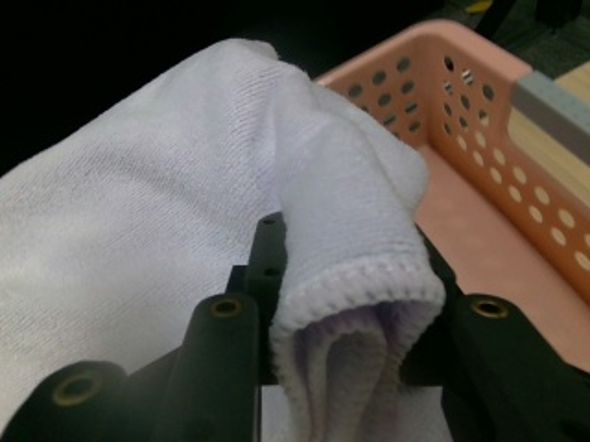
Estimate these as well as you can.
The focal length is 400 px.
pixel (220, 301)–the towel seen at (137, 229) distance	0.099 m
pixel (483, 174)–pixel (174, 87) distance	0.171 m
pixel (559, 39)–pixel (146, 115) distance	1.315 m
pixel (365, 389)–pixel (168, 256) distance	0.100 m
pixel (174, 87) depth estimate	0.176 m
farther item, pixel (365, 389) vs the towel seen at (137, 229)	the towel seen at (137, 229)
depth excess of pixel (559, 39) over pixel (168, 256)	0.945 m
